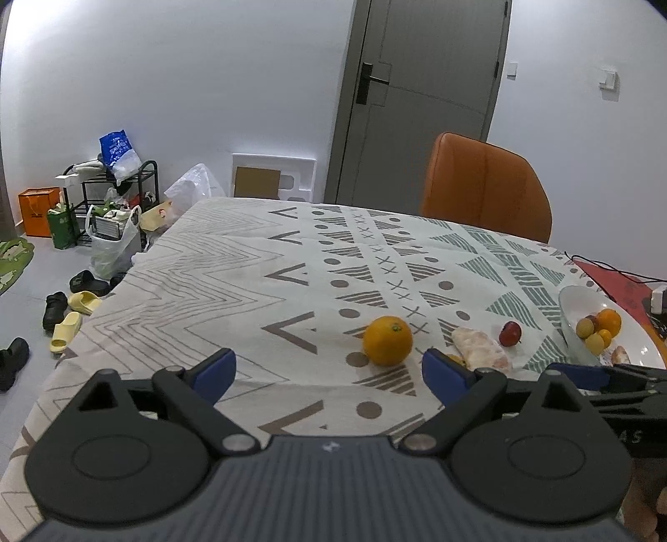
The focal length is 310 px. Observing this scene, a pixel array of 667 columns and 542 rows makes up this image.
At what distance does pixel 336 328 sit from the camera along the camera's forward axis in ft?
0.827

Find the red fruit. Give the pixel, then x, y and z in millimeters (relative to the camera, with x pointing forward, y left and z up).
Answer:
[510,334], at (262, -175, -55)

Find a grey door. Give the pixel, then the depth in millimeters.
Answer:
(417, 100), 1423 millimeters

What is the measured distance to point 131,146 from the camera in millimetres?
1417

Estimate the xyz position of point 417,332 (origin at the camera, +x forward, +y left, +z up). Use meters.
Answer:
(0.264, -0.077, -0.049)

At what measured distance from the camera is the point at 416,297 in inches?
12.12

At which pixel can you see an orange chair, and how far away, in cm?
(486,186), 77.4 cm

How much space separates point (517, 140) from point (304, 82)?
1.136 meters

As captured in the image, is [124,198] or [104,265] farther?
[124,198]

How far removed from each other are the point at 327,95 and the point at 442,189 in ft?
3.494

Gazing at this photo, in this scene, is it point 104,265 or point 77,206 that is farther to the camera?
point 77,206

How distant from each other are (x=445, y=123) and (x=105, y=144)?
186.0 cm

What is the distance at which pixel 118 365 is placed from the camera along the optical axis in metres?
0.182

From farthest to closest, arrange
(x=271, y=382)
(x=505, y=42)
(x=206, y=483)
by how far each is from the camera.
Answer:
(x=505, y=42), (x=271, y=382), (x=206, y=483)

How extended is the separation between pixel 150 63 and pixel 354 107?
3.844ft

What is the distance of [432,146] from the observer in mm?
1562

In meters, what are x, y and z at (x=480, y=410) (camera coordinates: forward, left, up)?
(0.070, -0.040, -0.035)

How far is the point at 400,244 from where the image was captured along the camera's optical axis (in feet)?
1.351

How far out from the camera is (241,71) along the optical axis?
1288 mm

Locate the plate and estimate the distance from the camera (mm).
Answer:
(573, 300), 318 mm

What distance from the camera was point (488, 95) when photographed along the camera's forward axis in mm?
1392
